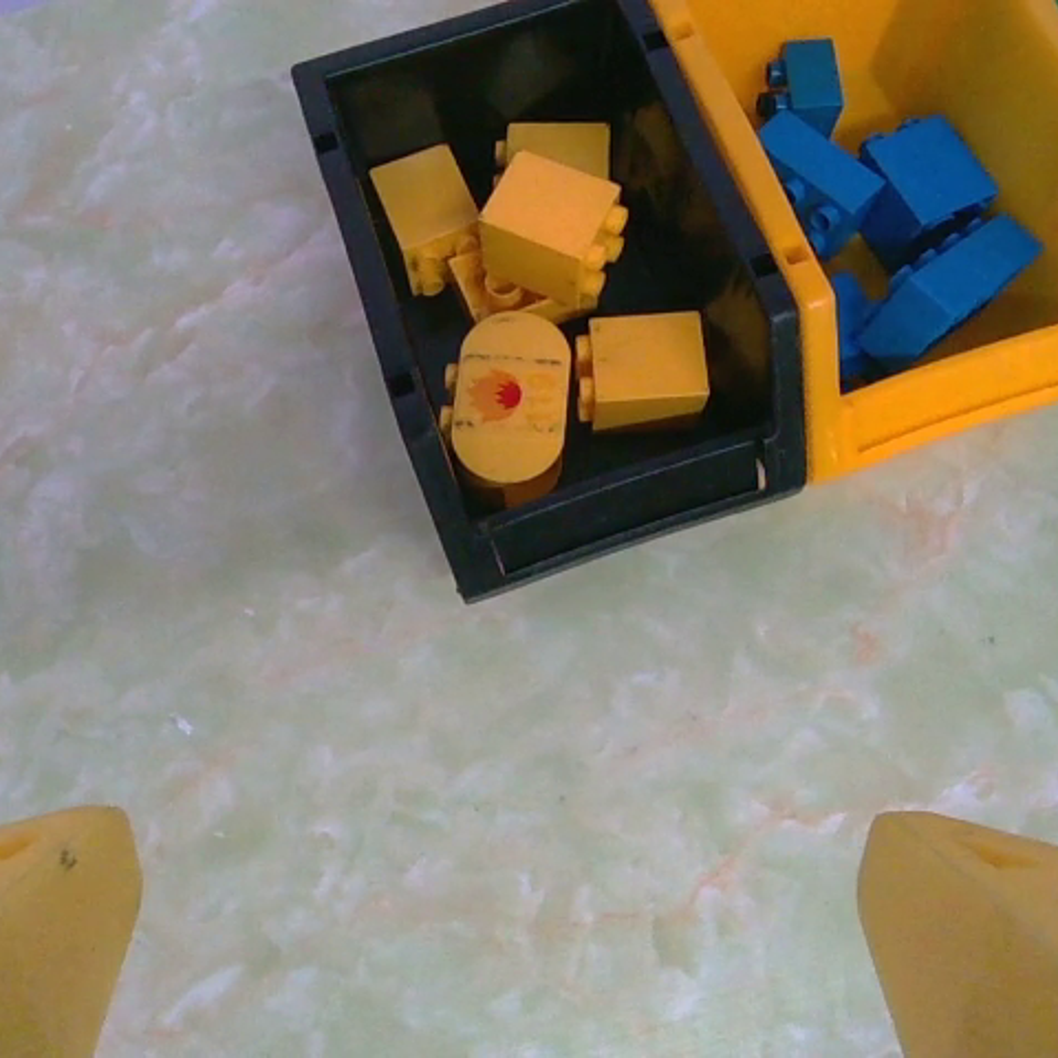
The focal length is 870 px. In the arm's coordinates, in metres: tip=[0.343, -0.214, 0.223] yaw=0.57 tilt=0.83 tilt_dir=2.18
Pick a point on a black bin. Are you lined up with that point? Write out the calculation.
Black bin: pixel (527, 60)
Where the gripper would land if it went straight down: (524, 810)
Error right in the image ≈ 0.002 m
Error up in the image ≈ 0.249 m
Image right, in the arm's axes = (cos(yaw), sin(yaw)) = (cos(0.57), sin(0.57)) = (0.842, 0.540)
Image up, in the arm's axes = (-sin(yaw), cos(yaw)) = (-0.540, 0.842)
Move = error right * image right + error up * image up = 0.002 * (0.842, 0.540) + 0.249 * (-0.540, 0.842) = (-0.133, 0.211) m
Target = tip + move = (0.343, -0.214) + (-0.133, 0.211) = (0.210, -0.003) m
Distance to move = sqrt((-0.133)^2 + 0.211^2) = 0.249 m
Lined up (within 0.02 m)? 0.249 >= 0.02, so no
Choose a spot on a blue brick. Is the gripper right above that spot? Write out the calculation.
Blue brick: pixel (832, 188)
Where the gripper would land if it went straight down: (524, 810)
Error right in the image ≈ 0.111 m
Error up in the image ≈ 0.214 m
Image right, in the arm's axes = (cos(yaw), sin(yaw)) = (cos(0.57), sin(0.57)) = (0.842, 0.540)
Image up, in the arm's axes = (-sin(yaw), cos(yaw)) = (-0.540, 0.842)
Move = error right * image right + error up * image up = 0.111 * (0.842, 0.540) + 0.214 * (-0.540, 0.842) = (-0.022, 0.240) m
Target = tip + move = (0.343, -0.214) + (-0.022, 0.240) = (0.321, 0.026) m
Distance to move = sqrt((-0.022)^2 + 0.240^2) = 0.241 m
Lined up (within 0.02 m)? 0.241 >= 0.02, so no
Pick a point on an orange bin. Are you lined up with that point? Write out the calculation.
Orange bin: pixel (1003, 67)
Where the gripper would land if it went straight down: (524, 810)
Error right in the image ≈ 0.163 m
Error up in the image ≈ 0.242 m
Image right, in the arm's axes = (cos(yaw), sin(yaw)) = (cos(0.57), sin(0.57)) = (0.842, 0.540)
Image up, in the arm's axes = (-sin(yaw), cos(yaw)) = (-0.540, 0.842)
Move = error right * image right + error up * image up = 0.163 * (0.842, 0.540) + 0.242 * (-0.540, 0.842) = (0.007, 0.292) m
Target = tip + move = (0.343, -0.214) + (0.007, 0.292) = (0.350, 0.078) m
Distance to move = sqrt(0.007^2 + 0.292^2) = 0.292 m
Lined up (within 0.02 m)? 0.292 >= 0.02, so no
